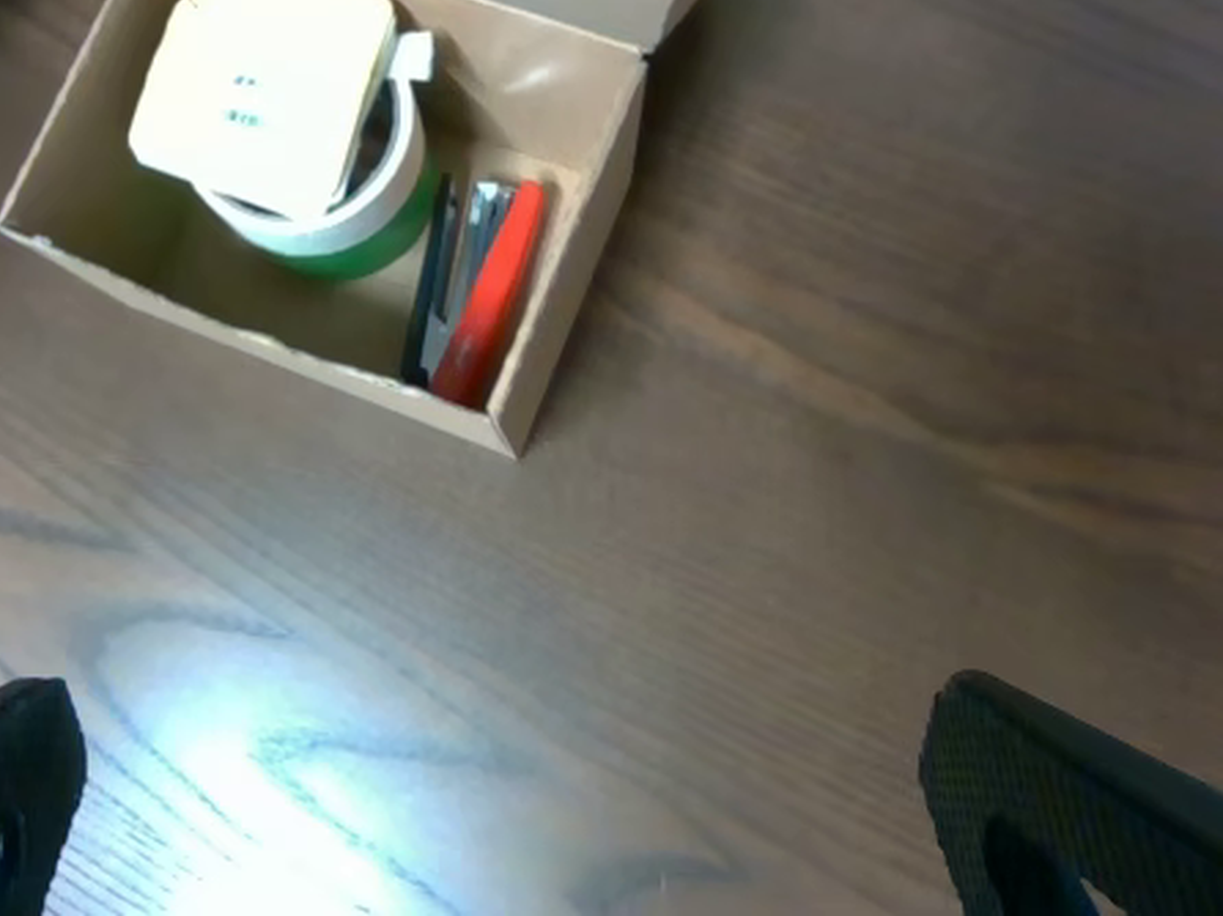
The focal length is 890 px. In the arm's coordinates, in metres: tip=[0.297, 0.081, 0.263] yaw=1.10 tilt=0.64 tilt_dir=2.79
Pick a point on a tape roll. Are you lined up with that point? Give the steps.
Tape roll: pixel (344, 245)
Where the gripper would land if lowered vertically: (557, 644)
Gap right in the picture ~ -0.079 m
Gap up in the picture ~ 0.151 m
Picture right, in the arm's axes = (cos(yaw), sin(yaw)) = (cos(1.10), sin(1.10)) = (0.454, 0.891)
Picture up, in the arm's axes = (-sin(yaw), cos(yaw)) = (-0.891, 0.454)
Move = gap right * picture right + gap up * picture up = -0.079 * (0.454, 0.891) + 0.151 * (-0.891, 0.454) = (-0.170, -0.002) m
Target = tip + move = (0.297, 0.081) + (-0.170, -0.002) = (0.127, 0.079) m
Length of the move = sqrt((-0.170)**2 + (-0.002)**2) = 0.170 m
Lined up (within 0.02 m)? 0.170 >= 0.02, so no
